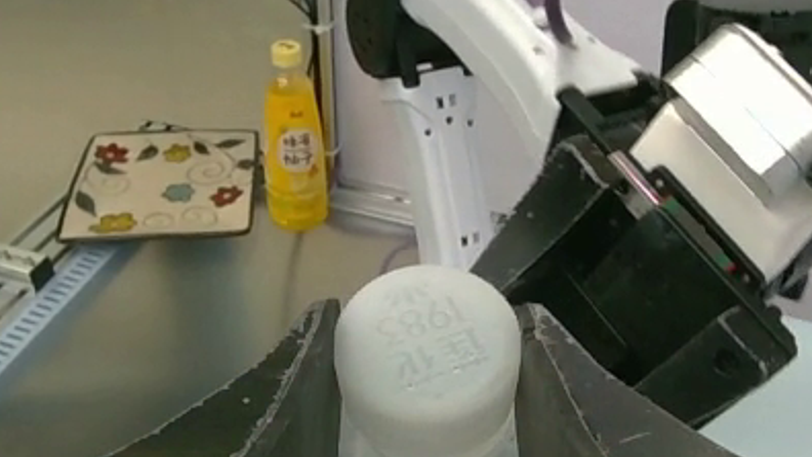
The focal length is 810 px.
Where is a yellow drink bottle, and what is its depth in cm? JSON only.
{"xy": [294, 136], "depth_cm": 84.6}
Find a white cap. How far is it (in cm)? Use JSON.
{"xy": [425, 355], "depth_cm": 13.3}
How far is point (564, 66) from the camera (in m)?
0.402
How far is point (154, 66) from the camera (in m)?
1.122
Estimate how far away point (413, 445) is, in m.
0.131
